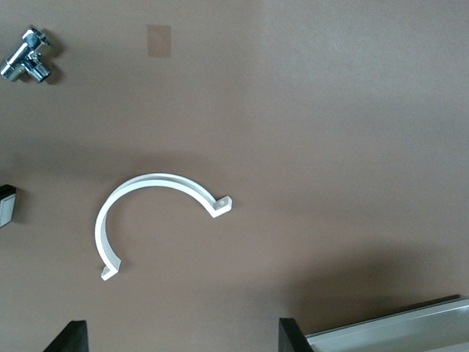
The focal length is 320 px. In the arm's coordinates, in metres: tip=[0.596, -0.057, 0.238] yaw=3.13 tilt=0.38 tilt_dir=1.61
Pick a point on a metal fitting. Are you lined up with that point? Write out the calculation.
Metal fitting: pixel (24, 60)
Spot straight below the gripper: (192, 163)
Offset right in the picture ≈ -0.160 m
Offset up in the picture ≈ 0.117 m
Picture right, in the arm's axes = (cos(yaw), sin(yaw)) = (cos(3.13), sin(3.13)) = (-1.000, 0.012)
Picture up, in the arm's axes = (-sin(yaw), cos(yaw)) = (-0.012, -1.000)
Move = offset right × picture right + offset up × picture up = -0.160 × (-1.000, 0.012) + 0.117 × (-0.012, -1.000) = (0.159, -0.119) m
Goal = tip + move = (0.596, -0.057) + (0.159, -0.119) = (0.755, -0.176) m
Length of the move = √(0.159² + (-0.119)²) = 0.199 m
Lined up (within 0.02 m)? 0.199 ≥ 0.02, so no
